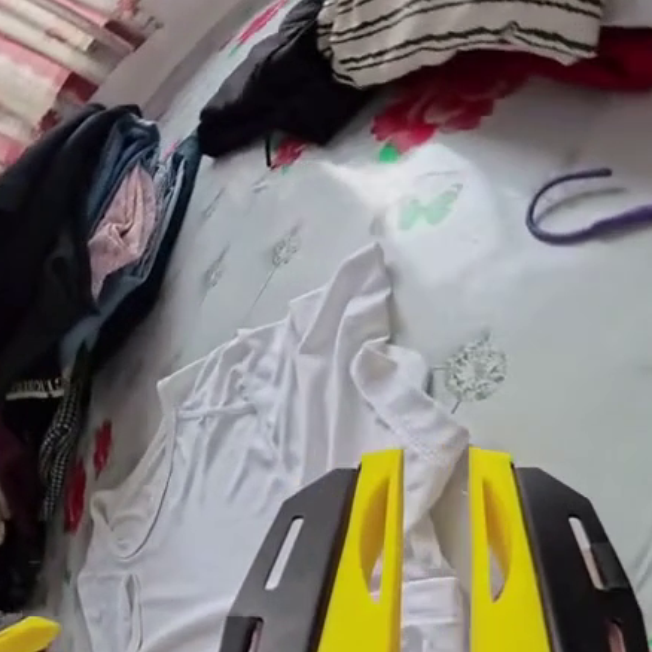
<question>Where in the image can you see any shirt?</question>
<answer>(218, 463)</answer>
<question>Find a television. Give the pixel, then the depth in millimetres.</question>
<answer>Not in the image</answer>
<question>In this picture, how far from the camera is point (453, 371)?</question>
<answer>199 mm</answer>
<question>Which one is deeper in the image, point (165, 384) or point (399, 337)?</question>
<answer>Point (165, 384)</answer>
